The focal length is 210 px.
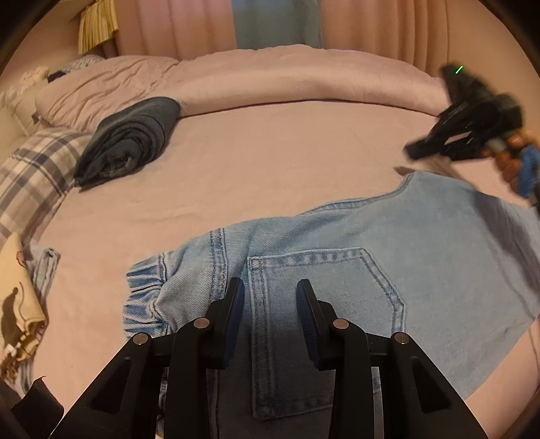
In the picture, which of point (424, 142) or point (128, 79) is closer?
point (424, 142)

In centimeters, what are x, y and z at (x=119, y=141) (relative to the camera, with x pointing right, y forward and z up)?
(-22.4, 23.3, 13.1)

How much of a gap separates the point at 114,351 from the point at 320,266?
6.74 inches

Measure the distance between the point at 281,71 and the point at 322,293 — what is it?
430 millimetres

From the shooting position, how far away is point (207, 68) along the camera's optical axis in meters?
0.58

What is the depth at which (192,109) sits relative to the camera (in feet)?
1.23

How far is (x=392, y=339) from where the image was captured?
0.06 m

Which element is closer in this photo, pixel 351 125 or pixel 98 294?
pixel 98 294

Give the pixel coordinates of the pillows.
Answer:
(37, 169)

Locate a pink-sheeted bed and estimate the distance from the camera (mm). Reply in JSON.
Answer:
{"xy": [270, 162], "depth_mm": 235}

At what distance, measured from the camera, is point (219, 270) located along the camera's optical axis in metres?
0.12

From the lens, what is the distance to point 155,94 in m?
0.39

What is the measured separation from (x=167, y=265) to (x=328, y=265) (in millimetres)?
103

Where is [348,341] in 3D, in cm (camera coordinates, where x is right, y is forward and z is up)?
(2.9, 6.2, -4.1)

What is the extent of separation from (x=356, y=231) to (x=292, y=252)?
0.05m

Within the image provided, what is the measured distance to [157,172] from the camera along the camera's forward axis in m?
0.25

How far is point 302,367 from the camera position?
8.9 cm

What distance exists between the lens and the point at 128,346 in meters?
0.06

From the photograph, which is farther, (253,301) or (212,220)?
(212,220)
